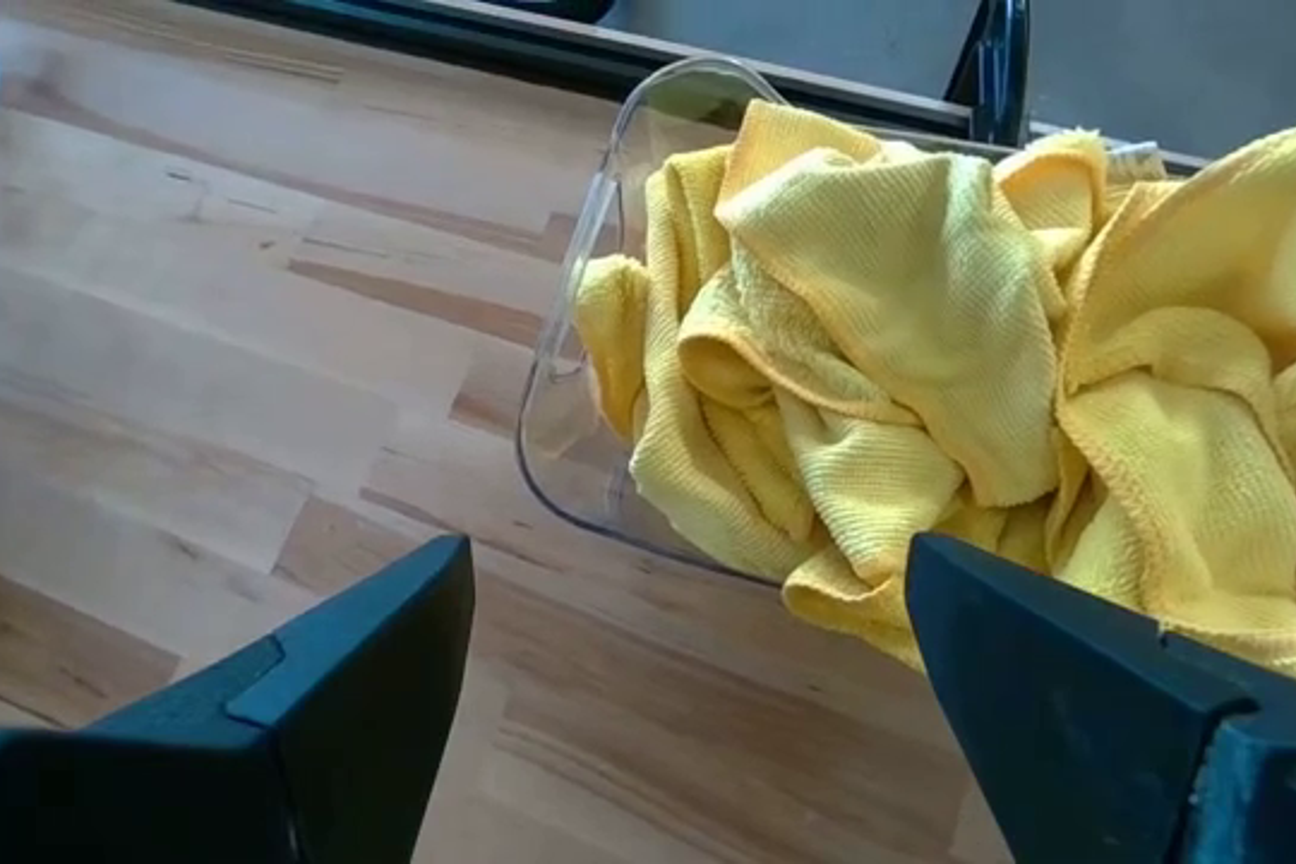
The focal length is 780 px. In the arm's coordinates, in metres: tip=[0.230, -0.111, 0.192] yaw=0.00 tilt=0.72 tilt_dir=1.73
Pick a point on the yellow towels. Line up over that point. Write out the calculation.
Yellow towels: at (925, 361)
Where the gripper would land: (729, 663)
Gap right in the image ≈ 0.061 m
Gap up in the image ≈ 0.076 m
Image right, in the arm's axes = (cos(yaw), sin(yaw)) = (cos(0.00), sin(0.00)) = (1.000, 0.000)
Image up, in the arm's axes = (-sin(yaw), cos(yaw)) = (0.000, 1.000)
Move = gap right · image right + gap up · image up = 0.061 · (1.000, 0.000) + 0.076 · (0.000, 1.000) = (0.061, 0.076) m
Target = tip + move = (0.230, -0.111) + (0.061, 0.076) = (0.291, -0.035) m
Length of the move = √(0.061² + 0.076²) = 0.097 m
Lined up before the move (within 0.02 m)? 0.097 ≥ 0.02, so no
